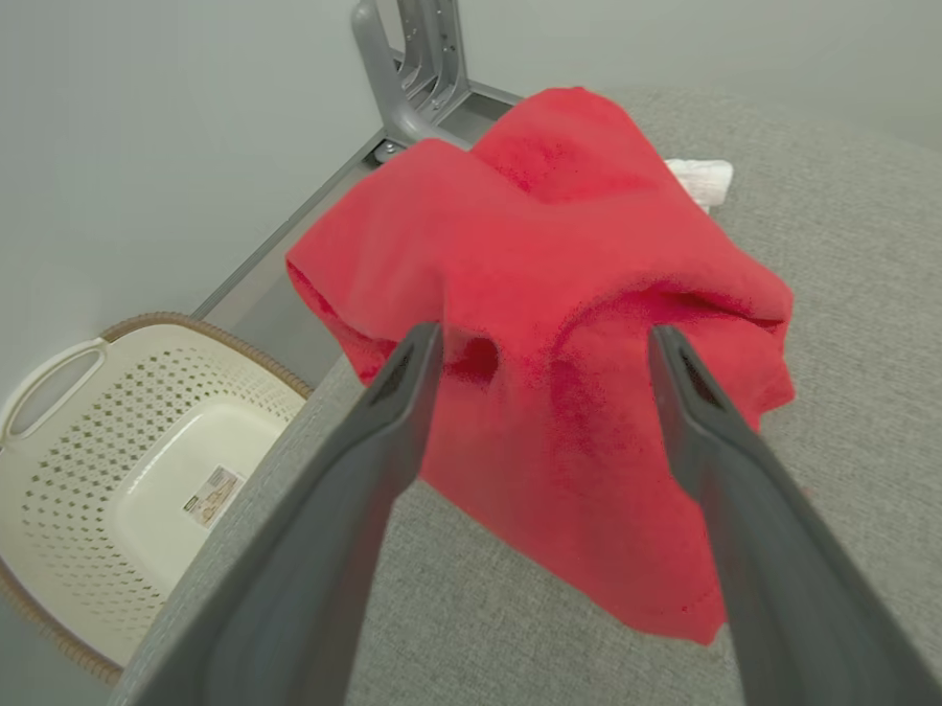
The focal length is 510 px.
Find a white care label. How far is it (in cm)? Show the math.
Position in the image: (209, 498)
Endpoints: (195, 519), (234, 473)
Size in pixels = √((234 − 195)² + (519 − 473)²) = 60 px
Actual size ≈ 6.2 cm
Distance from the camera = focal length × actual size ÷ size in pixels = 510 × 6.2 ÷ 60 = 52.7 cm
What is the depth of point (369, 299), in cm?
15.9
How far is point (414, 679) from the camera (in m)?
0.166
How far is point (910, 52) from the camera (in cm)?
48.8
